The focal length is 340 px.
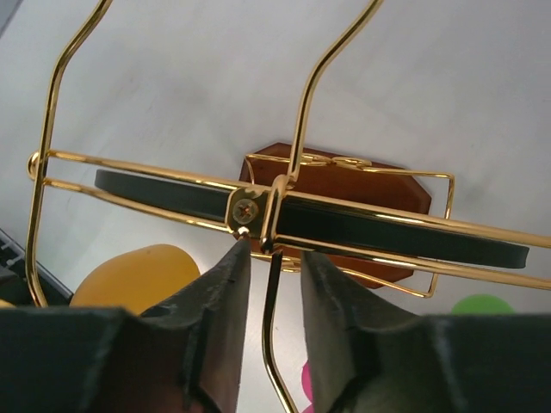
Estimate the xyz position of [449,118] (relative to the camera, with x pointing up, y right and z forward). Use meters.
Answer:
(0.098, 0.192, 0.373)

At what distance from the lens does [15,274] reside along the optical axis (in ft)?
1.437

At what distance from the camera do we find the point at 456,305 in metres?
0.372

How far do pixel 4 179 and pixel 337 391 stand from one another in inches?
22.14

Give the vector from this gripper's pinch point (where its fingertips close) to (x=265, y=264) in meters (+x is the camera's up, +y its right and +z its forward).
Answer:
(-0.054, -0.013, 0.258)

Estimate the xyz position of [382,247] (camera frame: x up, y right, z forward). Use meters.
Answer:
(-0.013, 0.034, 0.109)

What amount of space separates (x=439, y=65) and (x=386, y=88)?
0.062 meters

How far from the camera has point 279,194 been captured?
10.8 cm

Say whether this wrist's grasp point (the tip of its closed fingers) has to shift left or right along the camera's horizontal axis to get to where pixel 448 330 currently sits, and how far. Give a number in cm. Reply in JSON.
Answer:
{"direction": "right", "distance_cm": 1.9}

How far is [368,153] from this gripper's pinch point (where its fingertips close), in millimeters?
271

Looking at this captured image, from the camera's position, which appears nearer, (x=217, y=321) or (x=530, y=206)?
(x=217, y=321)

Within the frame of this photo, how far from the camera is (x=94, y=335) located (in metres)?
0.033

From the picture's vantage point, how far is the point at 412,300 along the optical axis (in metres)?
0.380

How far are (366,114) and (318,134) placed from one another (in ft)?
0.196

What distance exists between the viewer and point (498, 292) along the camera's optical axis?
36.6 centimetres

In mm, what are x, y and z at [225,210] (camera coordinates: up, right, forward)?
(-1, -17, 111)

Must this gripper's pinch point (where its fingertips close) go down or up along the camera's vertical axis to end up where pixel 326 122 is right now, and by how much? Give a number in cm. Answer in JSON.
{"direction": "up", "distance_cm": 11.5}

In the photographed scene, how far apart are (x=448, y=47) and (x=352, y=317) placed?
405 mm

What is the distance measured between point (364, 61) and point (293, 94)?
9.0 cm

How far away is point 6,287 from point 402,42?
0.563 m

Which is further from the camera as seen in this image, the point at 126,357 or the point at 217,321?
the point at 217,321

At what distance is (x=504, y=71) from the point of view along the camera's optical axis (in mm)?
364

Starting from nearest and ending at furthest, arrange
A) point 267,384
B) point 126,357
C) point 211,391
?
point 126,357, point 211,391, point 267,384

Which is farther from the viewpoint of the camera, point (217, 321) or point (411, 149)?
point (411, 149)

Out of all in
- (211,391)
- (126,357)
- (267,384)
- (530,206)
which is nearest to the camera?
(126,357)

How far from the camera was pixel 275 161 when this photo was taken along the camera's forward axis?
15.66 inches

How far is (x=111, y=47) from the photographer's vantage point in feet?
1.435
